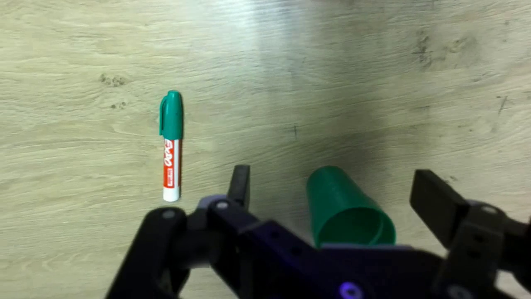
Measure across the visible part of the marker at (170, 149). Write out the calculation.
Actual span ≈ 12.9 cm
Opposite edges: (169, 201), (172, 90)
Span in pixels = √((172 − 169)² + (201 − 90)²) = 111 px
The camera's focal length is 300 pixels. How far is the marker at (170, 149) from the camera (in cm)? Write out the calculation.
Distance from the camera = focal length × actual span ÷ span in pixels = 300 × 12.9 ÷ 111 = 34.9 cm
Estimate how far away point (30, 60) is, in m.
0.312
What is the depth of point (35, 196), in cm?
35.5
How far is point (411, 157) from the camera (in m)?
0.365
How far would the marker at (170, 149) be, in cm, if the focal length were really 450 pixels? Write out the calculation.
Distance from the camera = focal length × actual span ÷ span in pixels = 450 × 12.9 ÷ 111 = 52.3 cm
